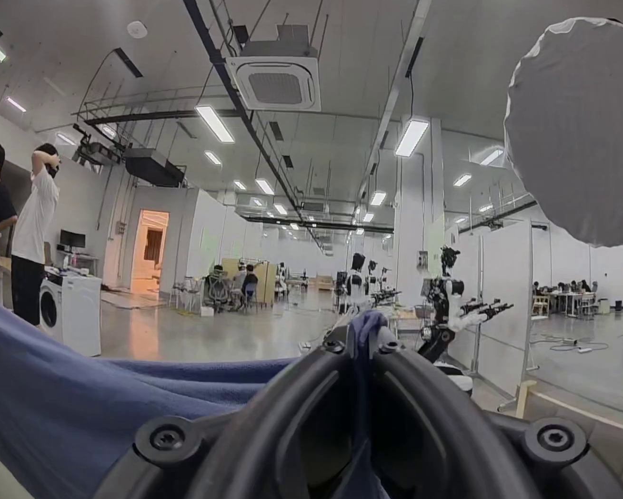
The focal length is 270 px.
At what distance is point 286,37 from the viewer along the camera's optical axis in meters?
4.005

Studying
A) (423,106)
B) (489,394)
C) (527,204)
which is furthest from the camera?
(527,204)

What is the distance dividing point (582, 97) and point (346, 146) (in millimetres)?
7690

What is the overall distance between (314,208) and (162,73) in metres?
6.071

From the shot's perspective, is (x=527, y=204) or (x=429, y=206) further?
(x=527, y=204)

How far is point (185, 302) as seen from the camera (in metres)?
6.239

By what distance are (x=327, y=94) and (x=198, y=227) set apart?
4.886 metres

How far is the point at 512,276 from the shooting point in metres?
2.171

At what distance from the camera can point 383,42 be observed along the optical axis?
3.797m

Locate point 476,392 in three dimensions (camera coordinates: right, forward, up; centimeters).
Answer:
(166.1, 229.1, -159.8)

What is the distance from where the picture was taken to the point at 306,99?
3071 millimetres

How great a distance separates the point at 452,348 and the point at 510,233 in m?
2.070

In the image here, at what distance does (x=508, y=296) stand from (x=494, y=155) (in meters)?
6.420

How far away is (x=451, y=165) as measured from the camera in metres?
7.349

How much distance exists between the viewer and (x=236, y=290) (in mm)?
6863

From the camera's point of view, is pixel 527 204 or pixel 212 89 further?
pixel 527 204

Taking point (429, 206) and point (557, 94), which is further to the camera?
point (429, 206)

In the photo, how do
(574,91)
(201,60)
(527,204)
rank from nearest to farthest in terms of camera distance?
1. (574,91)
2. (201,60)
3. (527,204)

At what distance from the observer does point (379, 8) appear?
3071mm

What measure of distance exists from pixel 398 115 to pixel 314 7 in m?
3.558

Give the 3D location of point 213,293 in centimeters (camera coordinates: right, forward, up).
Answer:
(-245.2, 648.9, -111.7)

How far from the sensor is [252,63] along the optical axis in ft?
8.066

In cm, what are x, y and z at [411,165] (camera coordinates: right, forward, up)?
(241.0, 606.6, 204.1)
